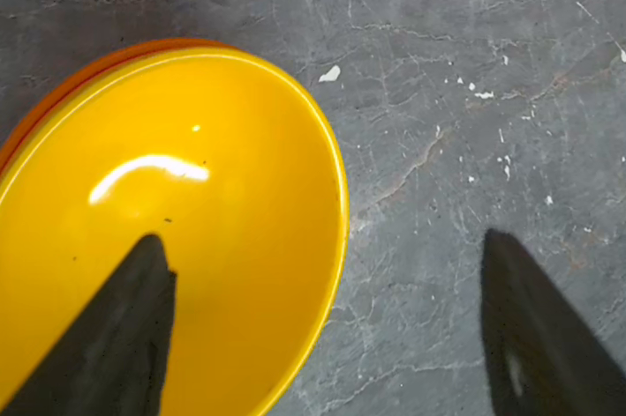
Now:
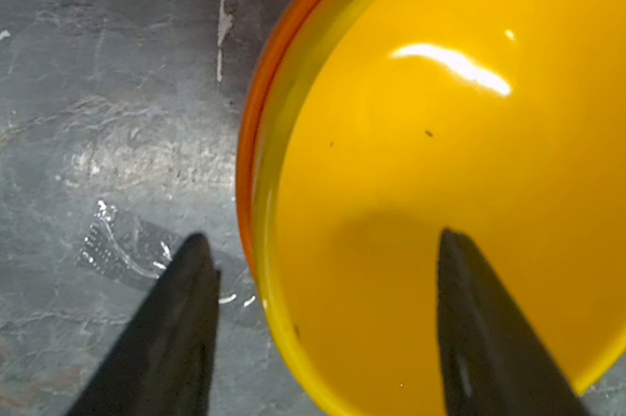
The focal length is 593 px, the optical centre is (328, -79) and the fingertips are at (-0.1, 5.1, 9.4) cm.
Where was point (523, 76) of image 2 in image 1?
[213, 160]
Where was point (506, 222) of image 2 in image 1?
[224, 272]
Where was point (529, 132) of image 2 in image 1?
[224, 201]
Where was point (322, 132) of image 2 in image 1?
[54, 256]
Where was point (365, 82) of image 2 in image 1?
[70, 211]
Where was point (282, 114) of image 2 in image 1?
out of view
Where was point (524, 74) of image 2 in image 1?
[213, 158]
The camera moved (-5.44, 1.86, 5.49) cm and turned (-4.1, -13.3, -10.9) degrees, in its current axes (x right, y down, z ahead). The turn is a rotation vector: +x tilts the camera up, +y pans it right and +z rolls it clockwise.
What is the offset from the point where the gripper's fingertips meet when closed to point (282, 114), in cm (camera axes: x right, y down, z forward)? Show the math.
Same point in image 1: out of view, so can't triangulate
Depth by eye ~ 10.9 cm
Right of the camera ~ -0.8 cm
Down from the camera ~ 3.3 cm
Offset = (right, down, depth) - fingertips = (-0.8, 3.3, 10.9) - (-0.1, 5.1, 9.4) = (-0.7, -1.8, 1.5) cm
Is that point where the fingertips would close? no
